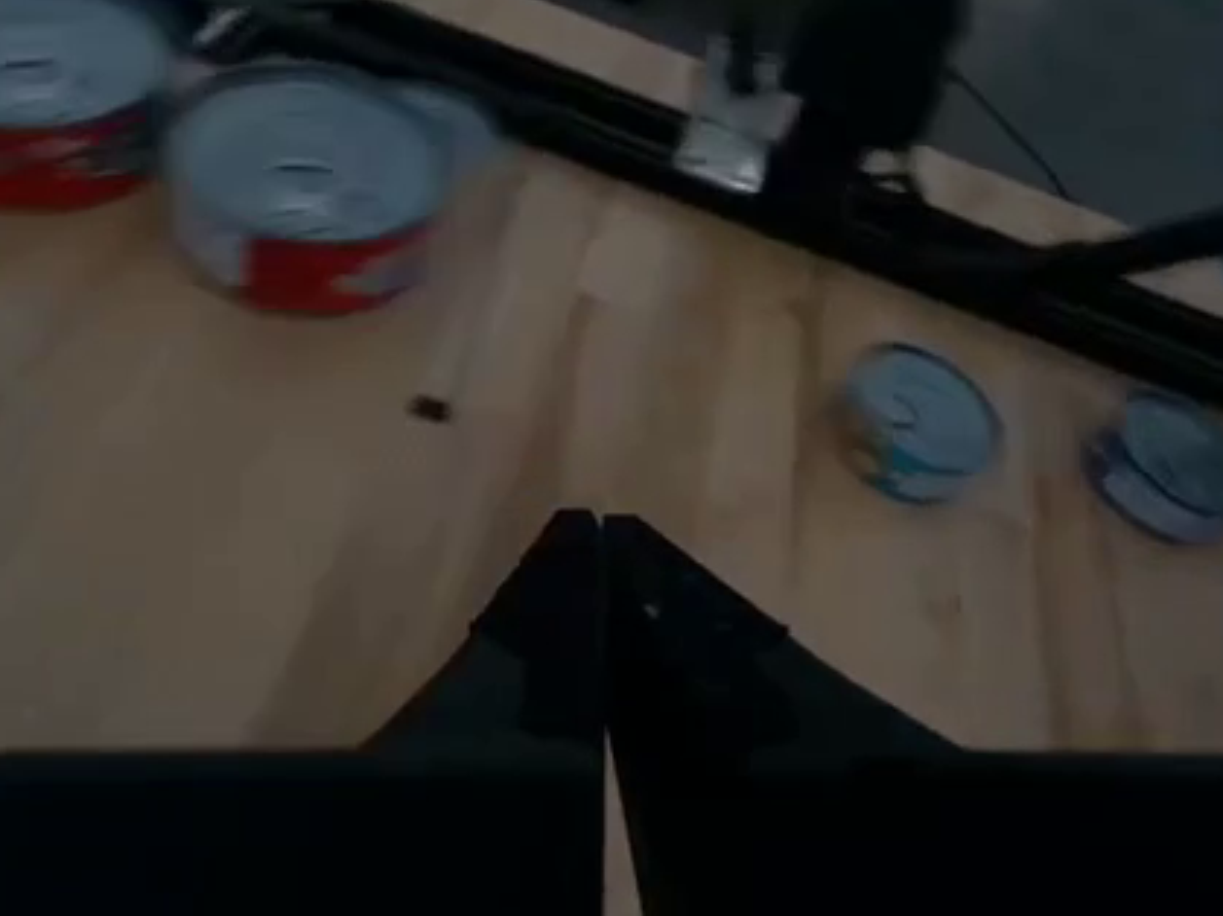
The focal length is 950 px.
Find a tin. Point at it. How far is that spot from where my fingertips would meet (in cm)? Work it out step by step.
Where the fingertips would meet: pixel (613, 564), depth ≈ 11.0 cm
Tin: pixel (302, 156), depth ≈ 28.4 cm
Ahead = object depth − fingertip depth = 28.4 − 11.0 = 17.4 cm
Right of the fingertips ≈ -7.7 cm
Down from the fingertips ≈ -9.2 cm
Distance = √(ahead² + right² + down²) = √(17.4² + (-7.7)² + (-9.2)²) = 21.1 cm
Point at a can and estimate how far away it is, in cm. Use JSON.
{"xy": [16, 56], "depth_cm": 28.0}
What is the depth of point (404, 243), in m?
0.284
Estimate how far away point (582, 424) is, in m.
0.481
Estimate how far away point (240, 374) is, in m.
0.267
